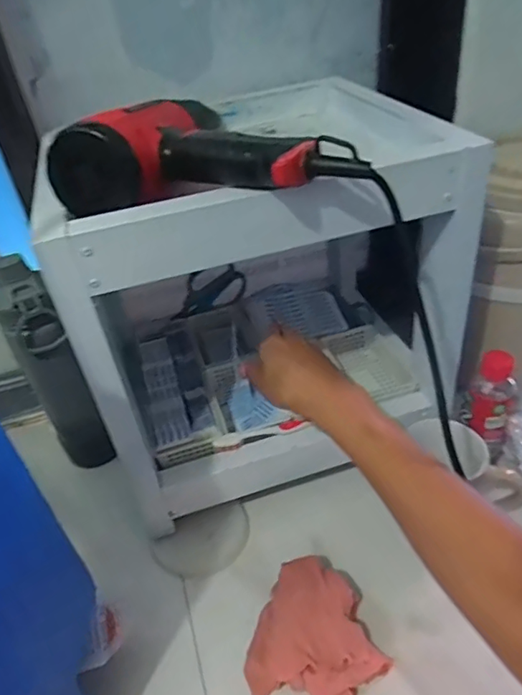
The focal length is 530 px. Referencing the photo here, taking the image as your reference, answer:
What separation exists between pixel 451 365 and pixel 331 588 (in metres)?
0.250

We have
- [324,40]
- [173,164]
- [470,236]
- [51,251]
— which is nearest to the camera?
[51,251]

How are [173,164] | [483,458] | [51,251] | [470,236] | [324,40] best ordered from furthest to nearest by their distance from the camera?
[324,40]
[483,458]
[470,236]
[173,164]
[51,251]

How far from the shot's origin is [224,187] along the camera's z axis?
39.3 cm

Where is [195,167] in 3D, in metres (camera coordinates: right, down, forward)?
(-0.050, -0.136, 0.399)

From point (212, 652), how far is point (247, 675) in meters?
0.041

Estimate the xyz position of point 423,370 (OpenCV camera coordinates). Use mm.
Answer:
(179, 26, 582)

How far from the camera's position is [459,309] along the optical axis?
50.7cm

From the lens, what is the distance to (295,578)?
499 mm

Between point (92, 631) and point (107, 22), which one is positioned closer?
point (92, 631)

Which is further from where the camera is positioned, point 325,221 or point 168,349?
point 168,349

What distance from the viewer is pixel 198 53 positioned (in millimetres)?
609

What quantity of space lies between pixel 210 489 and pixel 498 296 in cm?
38.6

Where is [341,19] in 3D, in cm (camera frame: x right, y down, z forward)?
(9.4, -38.2, 61.5)

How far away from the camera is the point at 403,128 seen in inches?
19.07

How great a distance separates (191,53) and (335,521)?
551 millimetres

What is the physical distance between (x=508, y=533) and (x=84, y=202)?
37.5 cm

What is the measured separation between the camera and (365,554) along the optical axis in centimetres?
53.8

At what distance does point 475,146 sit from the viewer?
16.24 inches

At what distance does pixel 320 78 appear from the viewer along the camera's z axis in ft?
2.091

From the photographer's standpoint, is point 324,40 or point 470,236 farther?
point 324,40

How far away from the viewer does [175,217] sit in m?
0.389

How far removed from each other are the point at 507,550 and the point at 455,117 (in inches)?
21.51
